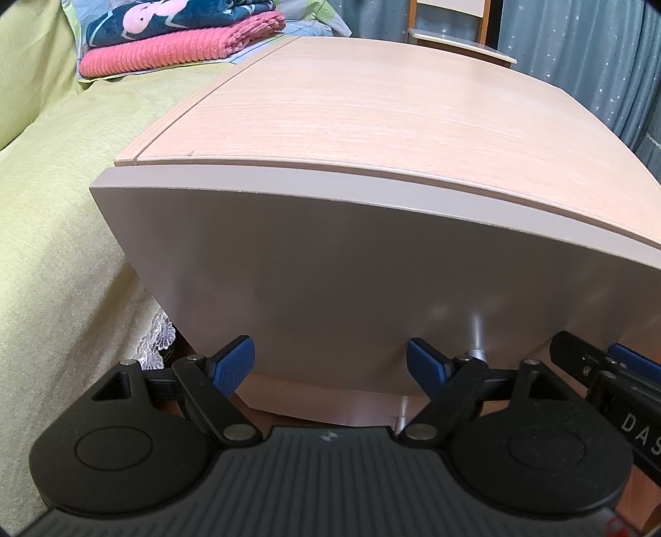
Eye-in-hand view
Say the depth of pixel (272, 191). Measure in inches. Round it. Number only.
3
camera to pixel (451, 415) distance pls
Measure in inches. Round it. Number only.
3
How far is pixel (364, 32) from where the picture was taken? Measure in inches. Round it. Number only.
41
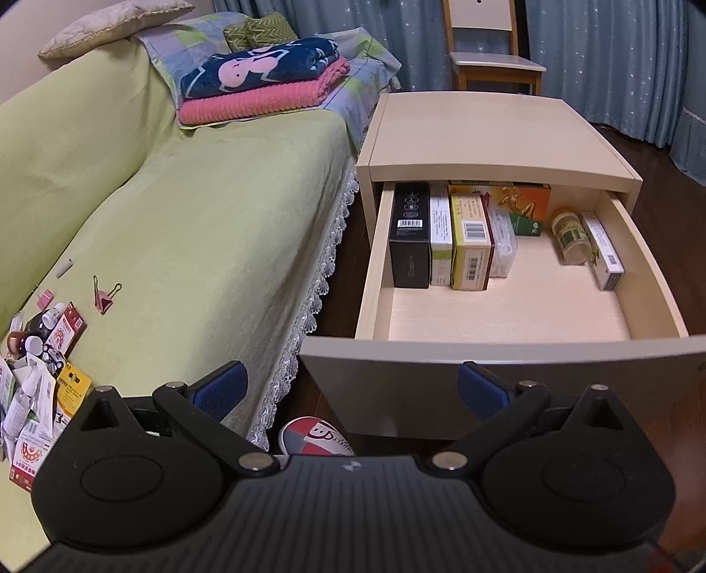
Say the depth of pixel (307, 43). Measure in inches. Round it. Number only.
29
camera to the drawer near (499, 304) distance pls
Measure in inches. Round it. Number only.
14
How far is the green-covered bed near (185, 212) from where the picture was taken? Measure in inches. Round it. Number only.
19
